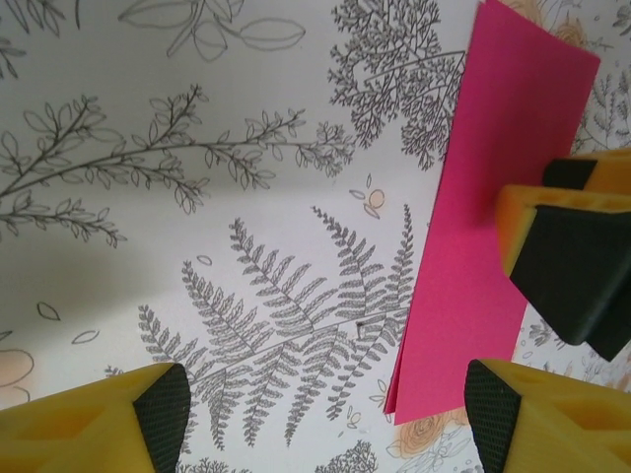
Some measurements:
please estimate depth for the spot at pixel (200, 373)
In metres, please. 0.131 m
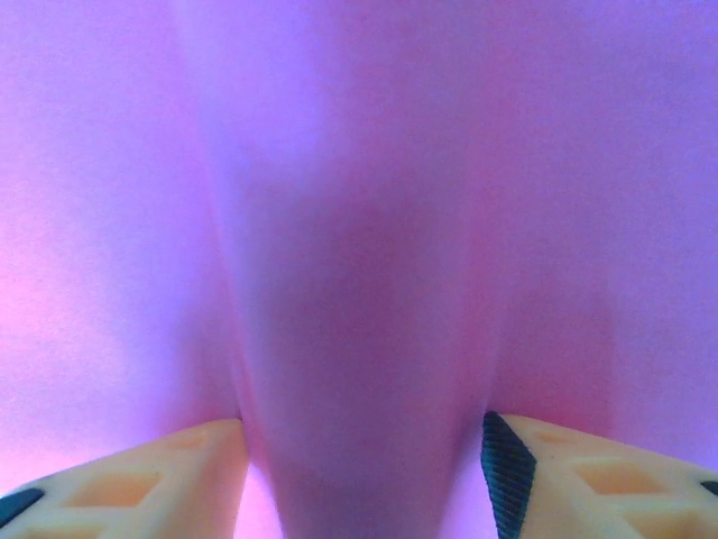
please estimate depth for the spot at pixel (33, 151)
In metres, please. 0.073 m
